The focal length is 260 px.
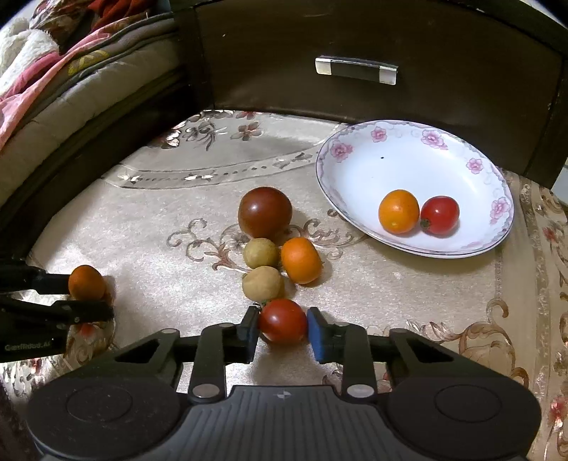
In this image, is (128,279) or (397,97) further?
(397,97)

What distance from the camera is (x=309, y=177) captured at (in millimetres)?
254

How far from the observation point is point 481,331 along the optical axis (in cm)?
14.0

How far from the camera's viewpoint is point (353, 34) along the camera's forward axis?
20.4 cm

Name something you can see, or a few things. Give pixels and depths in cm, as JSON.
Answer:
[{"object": "floral beige carpet", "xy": [176, 220], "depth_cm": 23.7}, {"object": "orange tomato", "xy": [300, 260], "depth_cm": 17.1}, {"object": "large dark tomato", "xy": [264, 212], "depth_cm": 18.8}, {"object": "white floral plate", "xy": [372, 169], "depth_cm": 24.3}, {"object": "red tomato", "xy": [438, 215], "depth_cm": 17.1}, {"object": "metal handle", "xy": [356, 70], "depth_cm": 22.4}]

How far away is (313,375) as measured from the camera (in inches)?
5.76

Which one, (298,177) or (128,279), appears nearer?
(128,279)

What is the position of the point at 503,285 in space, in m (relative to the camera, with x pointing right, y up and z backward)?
(0.173, -0.029, -0.155)

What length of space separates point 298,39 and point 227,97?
0.152m

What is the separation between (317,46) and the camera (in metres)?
0.232

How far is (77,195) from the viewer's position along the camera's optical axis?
0.259m

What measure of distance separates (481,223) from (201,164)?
0.980 feet

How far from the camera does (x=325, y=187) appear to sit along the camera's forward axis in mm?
195

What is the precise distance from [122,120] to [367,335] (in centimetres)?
40.4

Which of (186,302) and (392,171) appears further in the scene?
(392,171)

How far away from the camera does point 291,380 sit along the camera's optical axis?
14.6 cm

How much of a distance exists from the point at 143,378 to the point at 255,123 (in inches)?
13.22

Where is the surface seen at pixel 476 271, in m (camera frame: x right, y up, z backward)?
(0.151, -0.017, -0.168)
